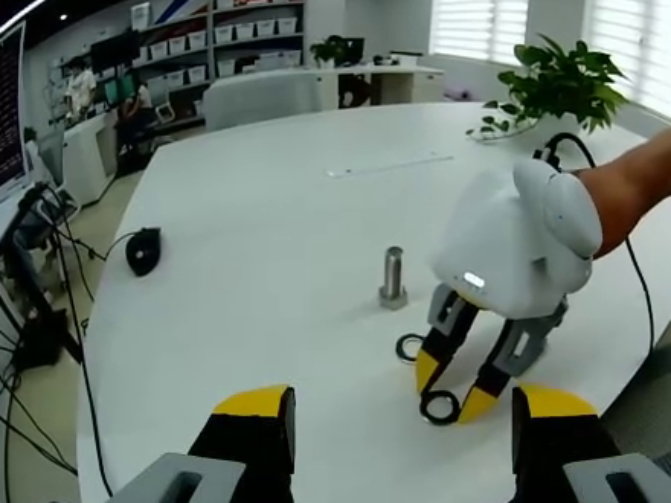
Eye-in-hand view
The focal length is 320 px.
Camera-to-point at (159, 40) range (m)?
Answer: 2.905 m
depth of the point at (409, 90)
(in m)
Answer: 2.644 m
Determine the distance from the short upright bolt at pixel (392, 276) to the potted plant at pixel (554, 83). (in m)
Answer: 0.808 m
